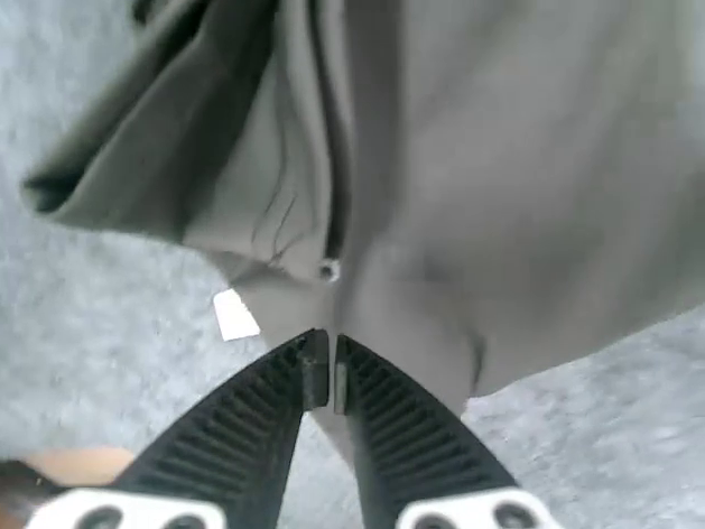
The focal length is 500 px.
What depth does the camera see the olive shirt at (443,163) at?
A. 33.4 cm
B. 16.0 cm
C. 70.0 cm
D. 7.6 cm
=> B
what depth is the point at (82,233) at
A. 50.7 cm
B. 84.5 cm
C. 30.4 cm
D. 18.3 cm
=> D
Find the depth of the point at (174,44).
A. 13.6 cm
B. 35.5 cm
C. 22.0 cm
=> A
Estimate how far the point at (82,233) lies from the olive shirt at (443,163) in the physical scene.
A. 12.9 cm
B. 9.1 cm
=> A
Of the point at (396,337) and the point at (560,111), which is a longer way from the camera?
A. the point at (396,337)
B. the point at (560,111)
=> A
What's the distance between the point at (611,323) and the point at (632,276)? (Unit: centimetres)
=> 1.9 cm
